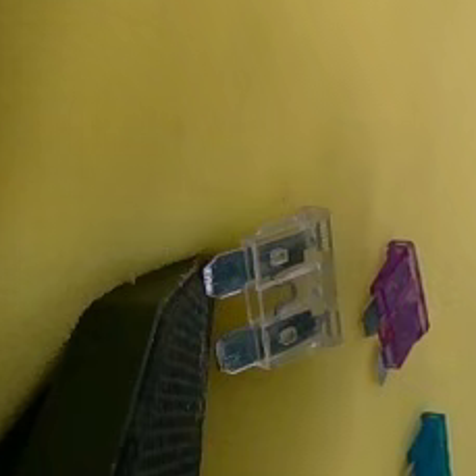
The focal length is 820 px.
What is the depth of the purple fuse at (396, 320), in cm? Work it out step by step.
Actual size: about 2.3 cm
Edges: (388, 242), (401, 366)
Size in pixels = sqrt((401 - 388)^2 + (366 - 242)^2) = 125 px
Depth = focal length * actual size / size in pixels = 820 * 2.3 / 125 = 15.1 cm
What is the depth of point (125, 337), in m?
0.069
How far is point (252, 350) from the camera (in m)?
0.095
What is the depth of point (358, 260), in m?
0.142
